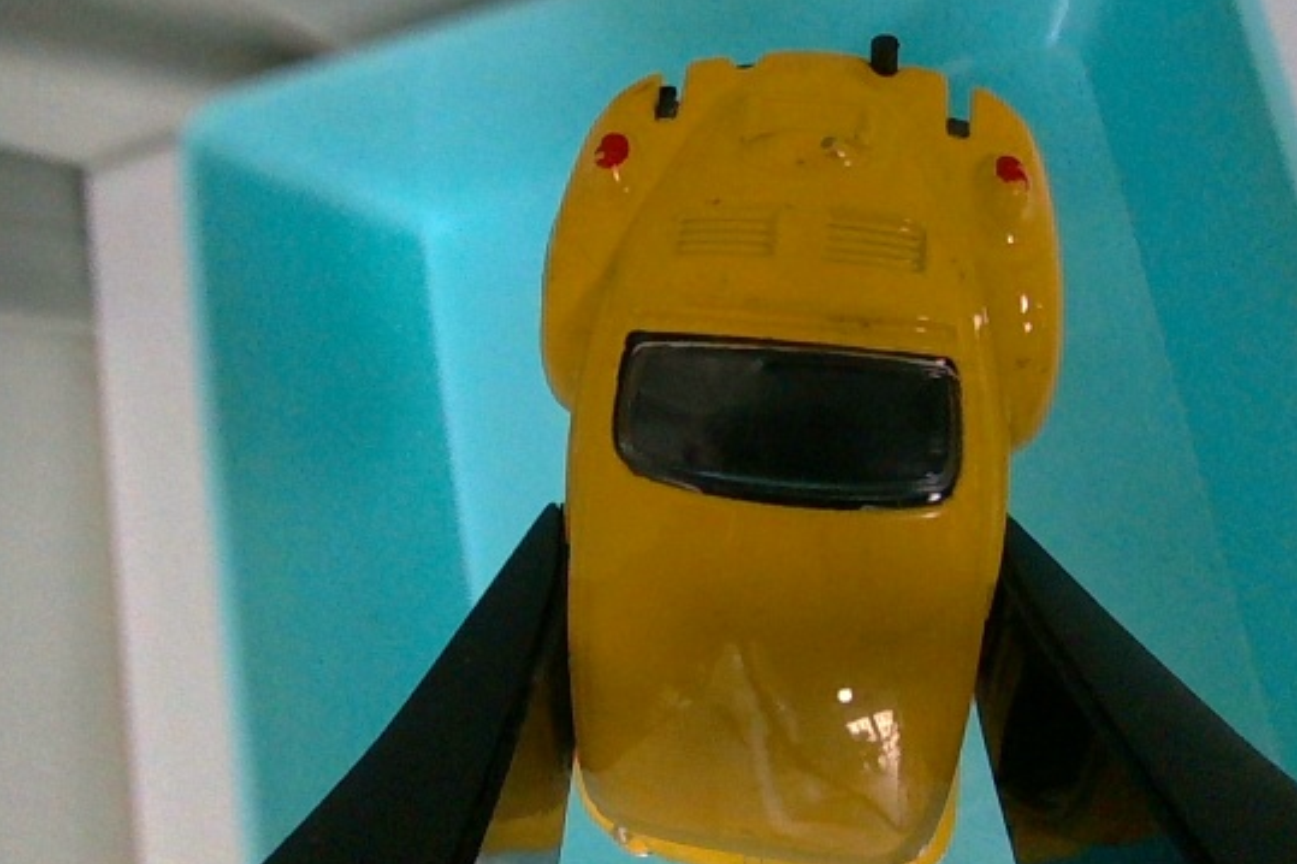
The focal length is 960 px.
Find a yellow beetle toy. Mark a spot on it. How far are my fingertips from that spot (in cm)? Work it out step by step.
Where the fingertips would meet: pixel (749, 514), depth ≈ 10.2 cm
Yellow beetle toy: pixel (788, 636), depth ≈ 7.4 cm
Forward = object depth - fingertip depth = 7.4 - 10.2 = -2.8 cm
Right of the fingertips ≈ 0.1 cm
Down from the fingertips ≈ 0.4 cm
Distance = sqrt(forward^2 + right^2 + down^2) = sqrt((-2.8)^2 + 0.1^2 + 0.4^2) = 2.8 cm
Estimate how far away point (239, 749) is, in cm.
21.7
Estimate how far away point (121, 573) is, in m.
0.357
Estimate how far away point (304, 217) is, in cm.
27.4
